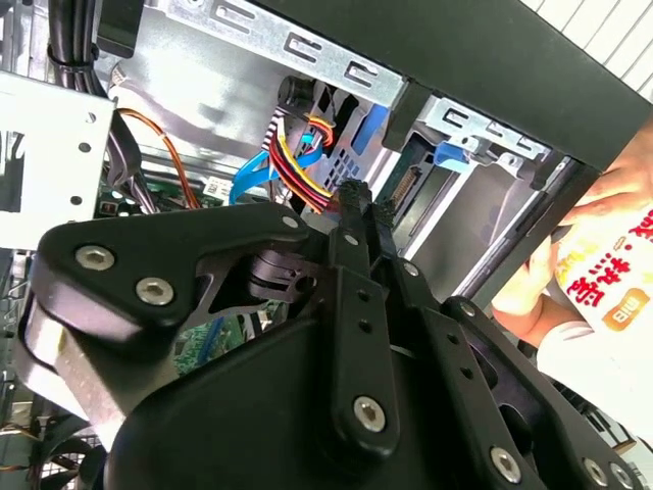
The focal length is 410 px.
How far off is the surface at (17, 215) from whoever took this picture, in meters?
It's roughly 0.130 meters from the lens.
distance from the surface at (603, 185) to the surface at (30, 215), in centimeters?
Around 47.1 centimeters.
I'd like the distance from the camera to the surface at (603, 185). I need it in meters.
Close to 0.406 meters.
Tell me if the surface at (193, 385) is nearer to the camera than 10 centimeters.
yep
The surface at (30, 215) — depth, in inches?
Around 5.2 inches.
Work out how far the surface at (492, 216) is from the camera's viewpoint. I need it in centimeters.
The camera is 24.4 centimeters from the surface at (492, 216).
